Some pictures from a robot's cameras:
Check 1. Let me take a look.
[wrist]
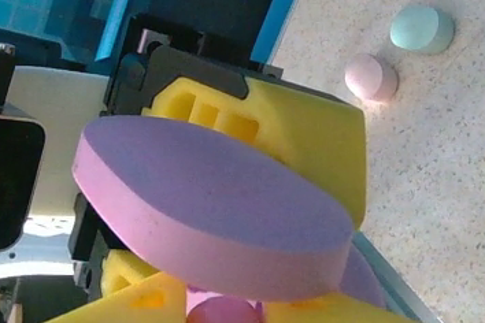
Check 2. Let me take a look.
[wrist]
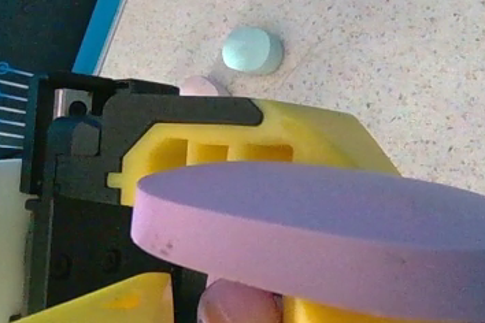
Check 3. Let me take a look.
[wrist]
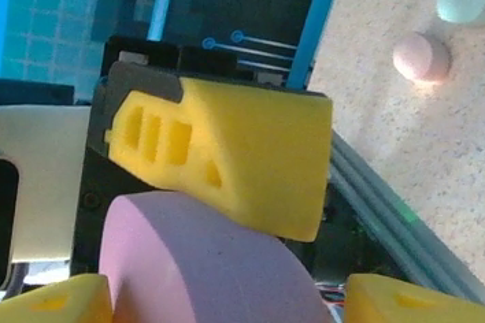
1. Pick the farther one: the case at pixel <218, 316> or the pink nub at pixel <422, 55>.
The pink nub
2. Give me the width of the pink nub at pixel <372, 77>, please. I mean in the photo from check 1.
Approximately 5.5 cm
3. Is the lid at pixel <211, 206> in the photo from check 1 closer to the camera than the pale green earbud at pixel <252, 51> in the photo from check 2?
Yes
